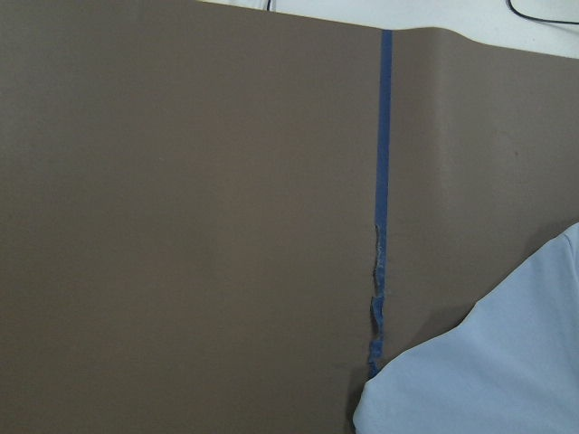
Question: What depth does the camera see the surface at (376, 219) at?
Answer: 0.337m from the camera.

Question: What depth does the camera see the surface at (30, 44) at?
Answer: 0.356m from the camera.

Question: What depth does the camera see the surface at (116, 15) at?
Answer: 0.373m from the camera.

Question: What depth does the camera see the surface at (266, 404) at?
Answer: 0.287m from the camera.

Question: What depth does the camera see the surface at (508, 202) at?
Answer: 0.353m from the camera.

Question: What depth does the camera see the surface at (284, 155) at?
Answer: 0.346m from the camera.

